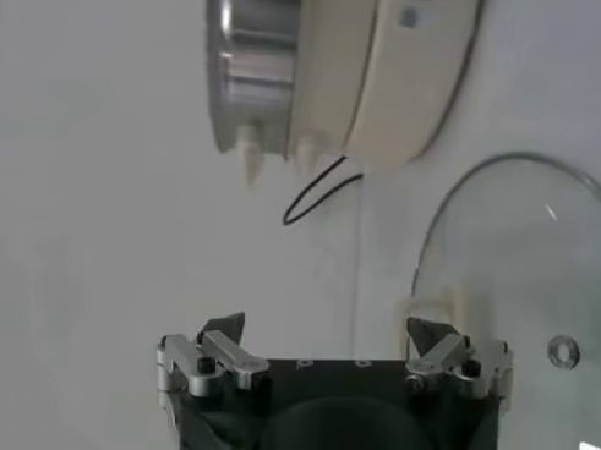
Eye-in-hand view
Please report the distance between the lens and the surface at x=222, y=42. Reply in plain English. Approximately 32.5 cm.
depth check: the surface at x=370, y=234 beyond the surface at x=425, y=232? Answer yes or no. yes
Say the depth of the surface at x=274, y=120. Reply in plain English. Depth: 37.5 cm.
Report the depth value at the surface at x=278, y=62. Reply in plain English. About 33.7 cm.
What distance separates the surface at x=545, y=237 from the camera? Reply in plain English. Roughly 25.8 cm.
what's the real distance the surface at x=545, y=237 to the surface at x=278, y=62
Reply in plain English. Looks like 24.2 cm.
